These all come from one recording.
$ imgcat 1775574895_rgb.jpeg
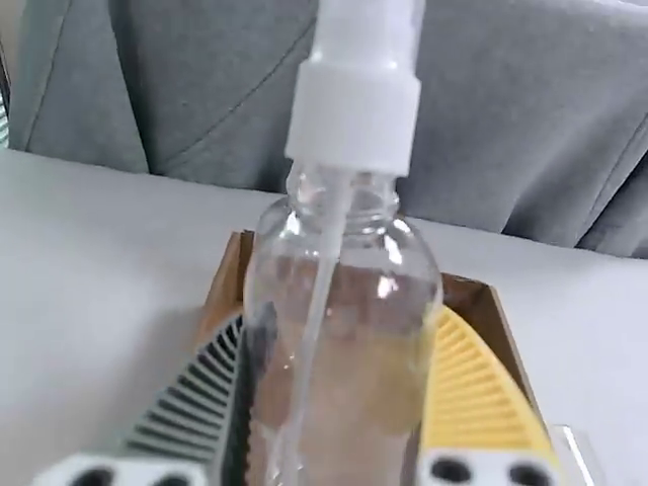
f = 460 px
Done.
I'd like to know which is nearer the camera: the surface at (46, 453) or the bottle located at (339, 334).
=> The bottle located at (339, 334).
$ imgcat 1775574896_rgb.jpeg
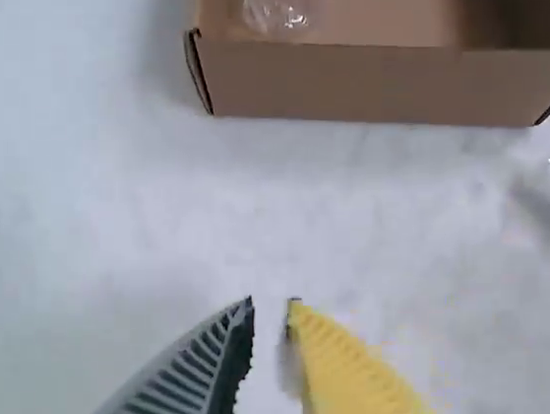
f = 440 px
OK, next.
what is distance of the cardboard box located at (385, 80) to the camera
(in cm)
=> 18.6 centimeters.
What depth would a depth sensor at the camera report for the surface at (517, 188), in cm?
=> 19.7 centimeters.
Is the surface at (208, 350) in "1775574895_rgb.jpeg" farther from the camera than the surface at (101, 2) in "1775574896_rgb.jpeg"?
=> No.
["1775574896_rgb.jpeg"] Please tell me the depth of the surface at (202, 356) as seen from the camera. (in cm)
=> 10.1 centimeters.
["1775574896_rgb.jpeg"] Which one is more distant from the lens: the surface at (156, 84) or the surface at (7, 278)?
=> The surface at (156, 84).
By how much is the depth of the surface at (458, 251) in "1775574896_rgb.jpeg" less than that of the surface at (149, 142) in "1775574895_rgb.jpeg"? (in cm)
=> 26.1 centimeters.
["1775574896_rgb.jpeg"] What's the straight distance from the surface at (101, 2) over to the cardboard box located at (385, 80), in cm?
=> 15.9 centimeters.
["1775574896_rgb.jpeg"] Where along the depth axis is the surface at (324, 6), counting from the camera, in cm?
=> 23.2 centimeters.
